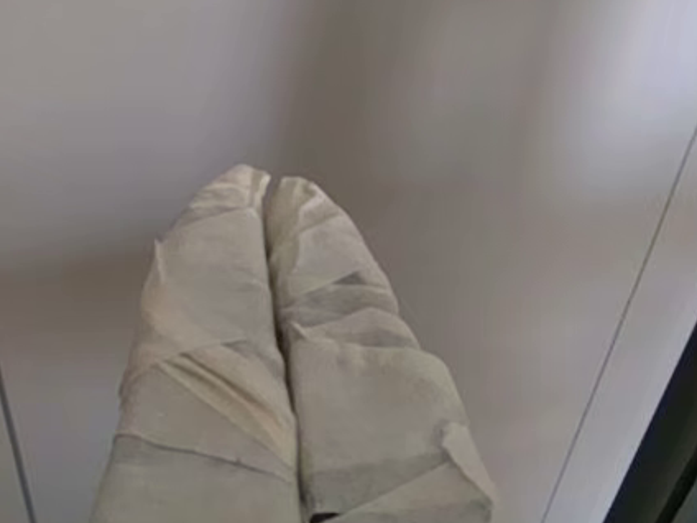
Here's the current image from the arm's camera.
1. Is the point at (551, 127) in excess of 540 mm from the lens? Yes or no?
Yes.
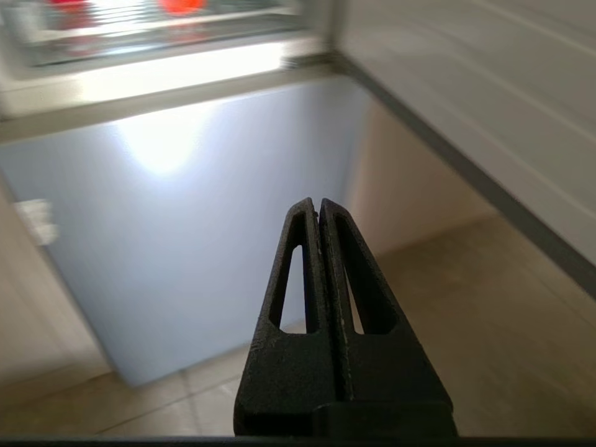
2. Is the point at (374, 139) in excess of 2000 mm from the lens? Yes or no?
No.
